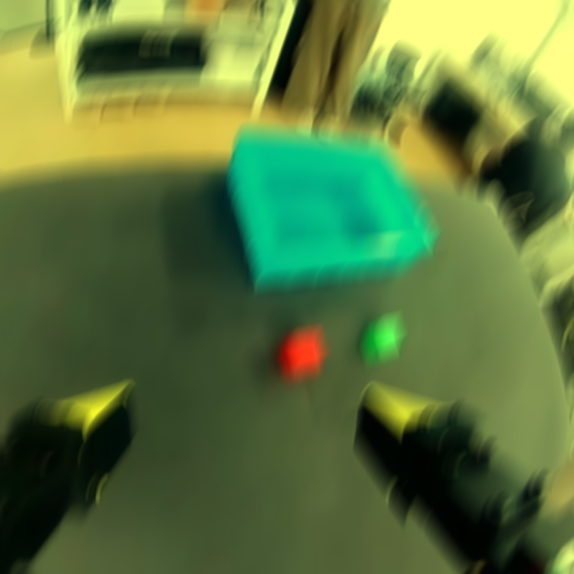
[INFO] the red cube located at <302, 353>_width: 4 cm
